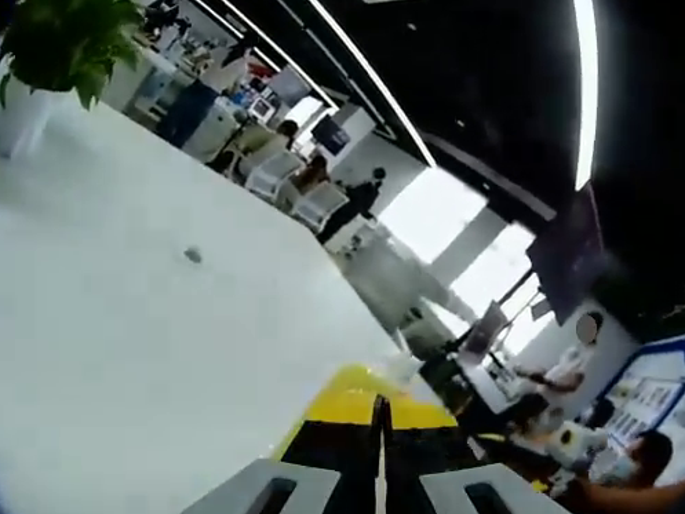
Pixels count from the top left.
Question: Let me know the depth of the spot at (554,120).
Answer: 2.03 meters.

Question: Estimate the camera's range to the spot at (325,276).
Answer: 0.99 meters.

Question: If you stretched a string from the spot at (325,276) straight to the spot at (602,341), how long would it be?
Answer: 4.34 meters.

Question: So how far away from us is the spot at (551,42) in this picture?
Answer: 1.30 meters.

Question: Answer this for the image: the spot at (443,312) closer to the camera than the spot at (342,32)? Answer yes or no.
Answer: Yes.

